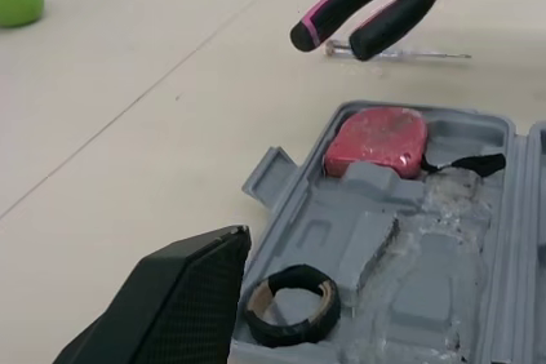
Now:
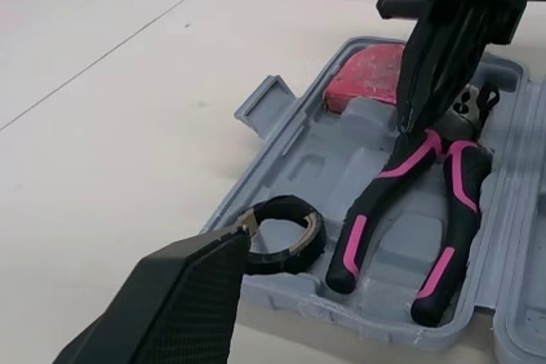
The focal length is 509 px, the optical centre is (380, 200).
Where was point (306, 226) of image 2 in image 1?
[322, 295]
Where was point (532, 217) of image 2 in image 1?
[535, 268]
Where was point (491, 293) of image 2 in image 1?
[505, 348]
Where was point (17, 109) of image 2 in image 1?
[17, 191]
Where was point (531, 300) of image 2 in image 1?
[542, 350]
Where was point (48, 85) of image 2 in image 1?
[46, 165]
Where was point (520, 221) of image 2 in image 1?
[524, 274]
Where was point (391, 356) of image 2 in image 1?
out of view
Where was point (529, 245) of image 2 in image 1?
[535, 297]
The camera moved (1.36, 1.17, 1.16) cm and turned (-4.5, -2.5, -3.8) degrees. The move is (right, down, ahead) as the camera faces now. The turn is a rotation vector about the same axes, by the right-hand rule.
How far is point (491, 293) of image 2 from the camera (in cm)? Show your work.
Same point in image 1: (505, 348)
Lens distortion: small
With the camera's turn undone = (505, 348) rotated by (4.5, 2.5, 3.8) degrees = (517, 315)
Disparity in x = 517 - 491 = 26 px
Pixels from centre = 517 - 380 = 137 px
Depth = (focal length × move right - pixels from centre × move ahead) / disparity = (509 × 1.36 - 137 × 1.16) / 26 = (692.24 - 158.92) / 26 = 533.32 / 26 = 20.5 cm
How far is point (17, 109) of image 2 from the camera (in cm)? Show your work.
Same point in image 1: (17, 191)
Lens distortion: small
With the camera's turn undone = (17, 191) rotated by (4.5, 2.5, 3.8) degrees = (50, 129)
Disparity in x = 50 - 17 = 33 px
Pixels from centre = 50 - 380 = -330 px
Depth = (focal length × move right - pixels from centre × move ahead) / disparity = (509 × 1.36 - (-330) × 1.16) / 33 = (692.24 - (-382.8)) / 33 = 1075.04 / 33 = 32.6 cm
